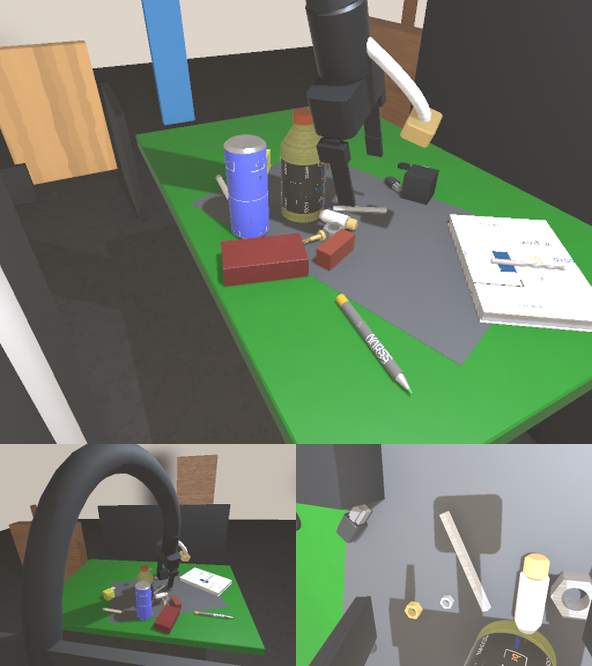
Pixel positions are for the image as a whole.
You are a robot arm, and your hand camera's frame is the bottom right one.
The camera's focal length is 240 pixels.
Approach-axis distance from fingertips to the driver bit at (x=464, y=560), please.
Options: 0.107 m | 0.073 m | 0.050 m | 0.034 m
0.073 m
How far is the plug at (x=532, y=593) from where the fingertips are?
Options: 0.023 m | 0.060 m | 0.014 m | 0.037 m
0.060 m
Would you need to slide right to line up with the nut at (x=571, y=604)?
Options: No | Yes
Yes
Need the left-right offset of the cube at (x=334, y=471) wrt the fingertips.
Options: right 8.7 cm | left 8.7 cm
left 8.7 cm
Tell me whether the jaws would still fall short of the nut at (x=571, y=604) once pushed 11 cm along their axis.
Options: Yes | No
No
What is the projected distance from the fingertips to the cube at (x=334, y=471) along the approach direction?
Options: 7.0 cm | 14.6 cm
7.0 cm
